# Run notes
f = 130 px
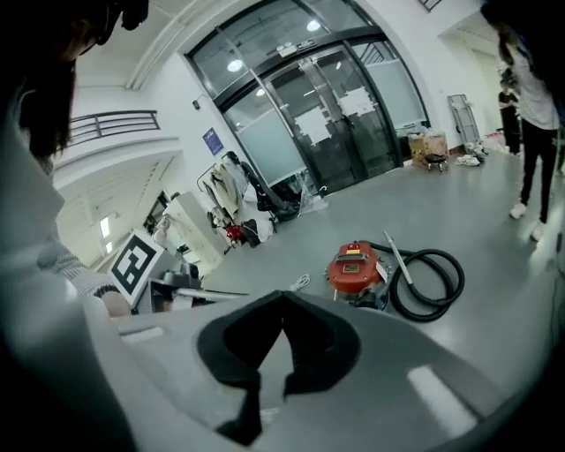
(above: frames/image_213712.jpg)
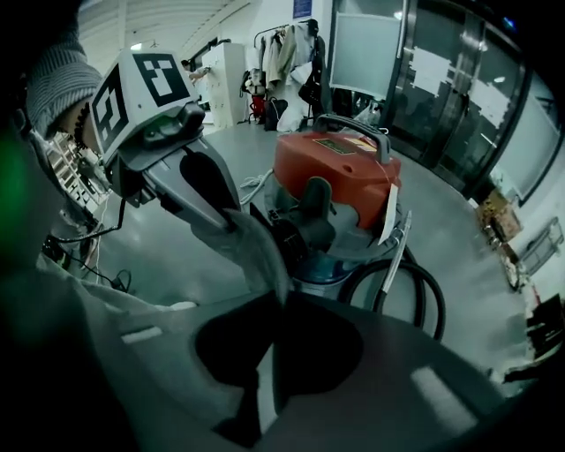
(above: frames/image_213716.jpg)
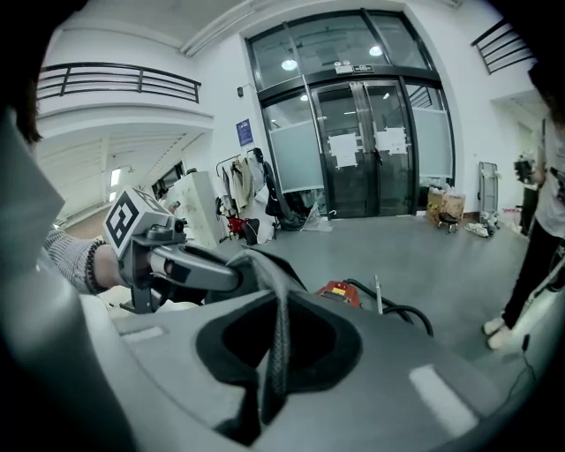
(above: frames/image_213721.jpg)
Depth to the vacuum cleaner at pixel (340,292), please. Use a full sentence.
The camera is separated from the vacuum cleaner at pixel (340,292) by 1.9 ft.
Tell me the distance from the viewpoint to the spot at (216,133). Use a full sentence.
Measured from the camera, the spot at (216,133) is 7.4 ft away.
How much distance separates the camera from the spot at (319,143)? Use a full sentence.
In camera coordinates, the spot at (319,143) has a depth of 6.8 ft.
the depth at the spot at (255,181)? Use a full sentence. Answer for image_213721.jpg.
The range from the camera to the spot at (255,181) is 6.7 ft.
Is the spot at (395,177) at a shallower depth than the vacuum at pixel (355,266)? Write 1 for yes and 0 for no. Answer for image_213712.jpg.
0
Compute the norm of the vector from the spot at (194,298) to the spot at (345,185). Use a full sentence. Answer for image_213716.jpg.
The estimated distance from the spot at (345,185) to the spot at (194,298) is 2.0 ft.
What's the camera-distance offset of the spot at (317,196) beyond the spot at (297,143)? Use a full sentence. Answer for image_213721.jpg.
From the camera, the spot at (317,196) is more distant than the spot at (297,143) by 1.3 ft.
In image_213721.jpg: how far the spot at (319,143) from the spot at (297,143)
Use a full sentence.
From the spot at (319,143) to the spot at (297,143) it is 1.3 ft.
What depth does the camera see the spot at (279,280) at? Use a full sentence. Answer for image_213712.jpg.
Looking through the camera, the spot at (279,280) is about 4.2 ft away.
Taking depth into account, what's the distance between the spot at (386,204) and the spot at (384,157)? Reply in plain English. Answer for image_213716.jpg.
Straight-line distance, the spot at (386,204) to the spot at (384,157): 0.2 ft.
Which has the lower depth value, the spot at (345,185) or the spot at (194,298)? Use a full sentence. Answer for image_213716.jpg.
Checking the spot at (345,185) against the spot at (194,298), the one with less depth is the spot at (345,185).
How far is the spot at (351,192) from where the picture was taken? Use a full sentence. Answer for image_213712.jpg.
The z-distance from the camera to the spot at (351,192) is 6.9 ft.
